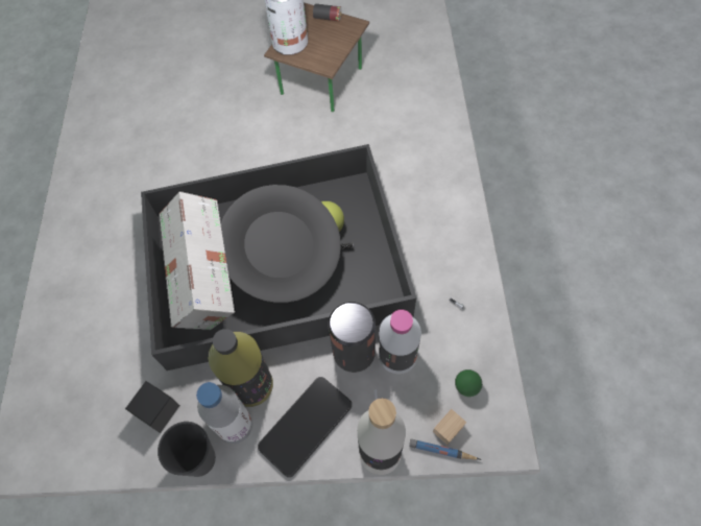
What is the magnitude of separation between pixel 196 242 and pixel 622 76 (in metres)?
1.933

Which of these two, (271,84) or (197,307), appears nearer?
(197,307)

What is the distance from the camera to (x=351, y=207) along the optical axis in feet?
3.483

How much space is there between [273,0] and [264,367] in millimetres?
604

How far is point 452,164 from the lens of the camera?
1.102 meters

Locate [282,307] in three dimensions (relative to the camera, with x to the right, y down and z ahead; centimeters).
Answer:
(-11.2, 7.3, 97.4)

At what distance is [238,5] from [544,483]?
1.395 meters

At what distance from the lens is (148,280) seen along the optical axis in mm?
924

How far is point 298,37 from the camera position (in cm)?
106.6

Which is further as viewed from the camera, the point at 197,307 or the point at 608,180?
the point at 608,180

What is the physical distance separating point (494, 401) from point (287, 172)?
0.506 m

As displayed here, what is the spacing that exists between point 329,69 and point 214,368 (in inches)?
23.04

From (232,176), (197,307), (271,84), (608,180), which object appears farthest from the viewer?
(608,180)

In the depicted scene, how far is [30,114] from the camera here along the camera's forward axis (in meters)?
2.267

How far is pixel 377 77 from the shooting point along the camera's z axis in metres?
1.210

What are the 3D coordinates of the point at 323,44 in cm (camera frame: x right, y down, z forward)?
(-5.0, -40.3, 110.6)

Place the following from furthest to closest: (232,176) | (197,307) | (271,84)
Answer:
(271,84)
(232,176)
(197,307)

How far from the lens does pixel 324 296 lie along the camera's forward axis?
0.981 metres

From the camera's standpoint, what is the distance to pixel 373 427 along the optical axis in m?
0.678

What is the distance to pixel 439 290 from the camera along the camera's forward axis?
0.983 metres

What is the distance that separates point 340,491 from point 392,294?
0.828 m

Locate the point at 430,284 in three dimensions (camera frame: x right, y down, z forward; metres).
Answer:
(0.130, 0.035, 0.989)

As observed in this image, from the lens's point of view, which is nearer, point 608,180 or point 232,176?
point 232,176
